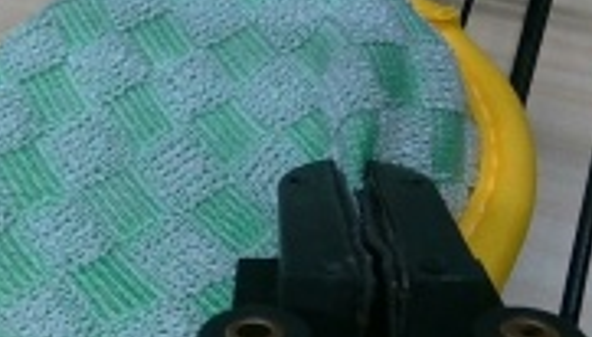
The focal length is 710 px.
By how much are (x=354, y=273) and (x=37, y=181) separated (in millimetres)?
67

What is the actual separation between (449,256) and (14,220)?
73 millimetres

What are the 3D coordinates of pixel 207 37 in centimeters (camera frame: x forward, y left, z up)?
(13.8, 1.7, 2.5)

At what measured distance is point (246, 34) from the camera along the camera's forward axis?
0.14 meters

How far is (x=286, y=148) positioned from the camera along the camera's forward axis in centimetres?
12.0

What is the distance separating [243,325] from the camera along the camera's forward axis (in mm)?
73

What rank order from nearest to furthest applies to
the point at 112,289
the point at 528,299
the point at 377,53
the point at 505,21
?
the point at 112,289 → the point at 377,53 → the point at 528,299 → the point at 505,21

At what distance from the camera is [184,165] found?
0.12m

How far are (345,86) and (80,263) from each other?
0.174 ft

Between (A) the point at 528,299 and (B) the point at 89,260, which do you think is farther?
(A) the point at 528,299

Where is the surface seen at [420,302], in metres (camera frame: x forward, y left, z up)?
(0.075, -0.013, -0.014)

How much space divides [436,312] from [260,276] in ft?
0.08

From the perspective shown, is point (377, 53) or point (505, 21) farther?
point (505, 21)

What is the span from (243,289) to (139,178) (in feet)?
0.14

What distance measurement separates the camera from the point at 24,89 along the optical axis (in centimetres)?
13.3

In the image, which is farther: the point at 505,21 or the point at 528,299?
the point at 505,21

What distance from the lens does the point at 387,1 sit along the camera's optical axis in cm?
13.8

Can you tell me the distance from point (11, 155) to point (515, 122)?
9.9 centimetres

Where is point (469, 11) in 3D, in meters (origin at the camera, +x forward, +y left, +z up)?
(0.210, -0.051, 0.046)

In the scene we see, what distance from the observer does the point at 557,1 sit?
211 mm

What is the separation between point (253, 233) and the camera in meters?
0.11

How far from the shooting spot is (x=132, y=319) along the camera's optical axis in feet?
0.34

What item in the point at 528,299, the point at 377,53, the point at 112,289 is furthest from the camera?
the point at 528,299
